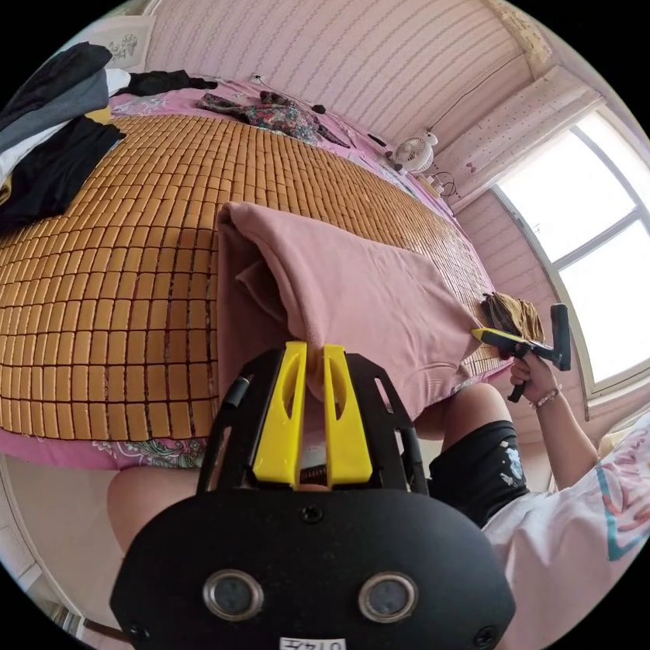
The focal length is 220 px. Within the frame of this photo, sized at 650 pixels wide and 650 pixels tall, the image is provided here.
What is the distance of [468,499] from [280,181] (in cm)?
93.1

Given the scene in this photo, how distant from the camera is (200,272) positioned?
321 millimetres

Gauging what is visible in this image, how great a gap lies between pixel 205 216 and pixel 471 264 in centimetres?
150.1

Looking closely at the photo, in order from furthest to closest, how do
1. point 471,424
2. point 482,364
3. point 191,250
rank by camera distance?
point 482,364, point 471,424, point 191,250

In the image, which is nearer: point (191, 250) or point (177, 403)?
point (177, 403)

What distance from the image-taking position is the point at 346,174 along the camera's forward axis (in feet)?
2.602

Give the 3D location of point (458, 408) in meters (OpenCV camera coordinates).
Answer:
(0.417, 0.251, 0.568)

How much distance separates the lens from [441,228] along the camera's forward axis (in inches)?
46.13

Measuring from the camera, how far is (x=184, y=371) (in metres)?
0.254

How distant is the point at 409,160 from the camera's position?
122.2 centimetres

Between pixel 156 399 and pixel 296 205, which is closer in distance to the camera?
pixel 156 399

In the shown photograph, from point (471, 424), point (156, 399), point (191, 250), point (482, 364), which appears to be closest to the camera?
point (156, 399)

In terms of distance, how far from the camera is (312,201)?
58.0 centimetres

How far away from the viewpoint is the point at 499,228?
175.5cm

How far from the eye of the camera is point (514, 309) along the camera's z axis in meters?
0.875

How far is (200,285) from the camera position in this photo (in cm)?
31.3

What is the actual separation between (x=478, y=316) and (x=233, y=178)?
3.670 ft

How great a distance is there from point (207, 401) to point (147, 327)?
0.457 ft

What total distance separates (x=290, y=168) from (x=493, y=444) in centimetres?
99.4

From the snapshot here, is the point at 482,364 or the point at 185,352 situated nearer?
the point at 185,352

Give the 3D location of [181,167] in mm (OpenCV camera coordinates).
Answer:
(-353, -404, 392)

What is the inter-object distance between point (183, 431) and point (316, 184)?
0.745m

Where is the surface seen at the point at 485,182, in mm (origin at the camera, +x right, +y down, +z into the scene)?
(1762, -1604, 1727)
